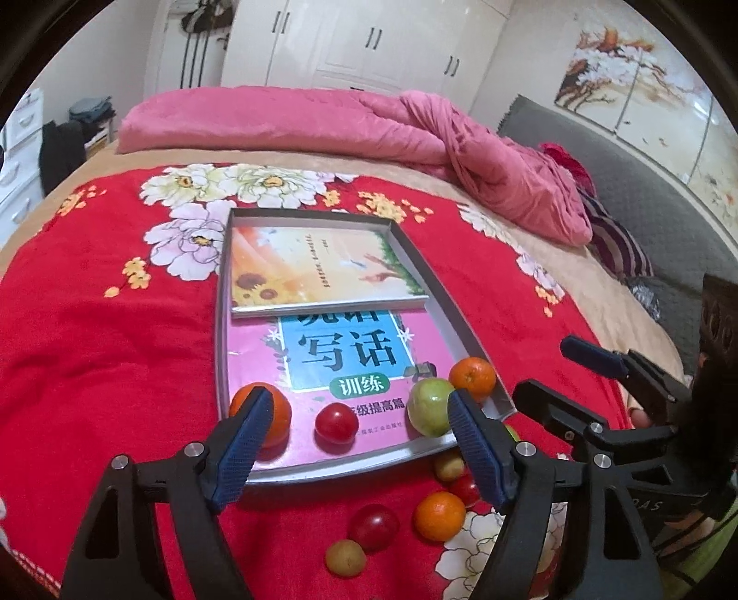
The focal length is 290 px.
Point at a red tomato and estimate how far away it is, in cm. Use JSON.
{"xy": [336, 423], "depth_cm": 17.5}
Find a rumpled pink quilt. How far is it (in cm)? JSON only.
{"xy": [484, 176], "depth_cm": 61.9}
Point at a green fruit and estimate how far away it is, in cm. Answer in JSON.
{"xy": [428, 406], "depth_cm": 19.0}
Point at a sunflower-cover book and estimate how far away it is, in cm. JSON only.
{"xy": [318, 268], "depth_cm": 29.9}
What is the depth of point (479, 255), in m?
0.43
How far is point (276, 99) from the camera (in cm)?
59.9
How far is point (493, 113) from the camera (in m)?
2.02
